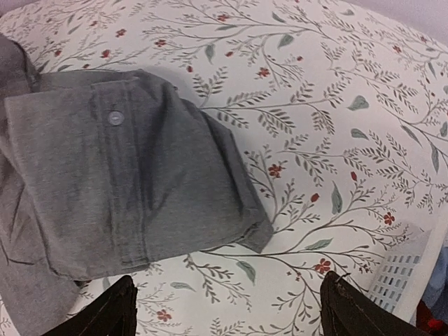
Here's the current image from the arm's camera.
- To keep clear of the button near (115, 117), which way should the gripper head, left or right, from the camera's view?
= right
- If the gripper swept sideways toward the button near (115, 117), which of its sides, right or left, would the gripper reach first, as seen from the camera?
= right
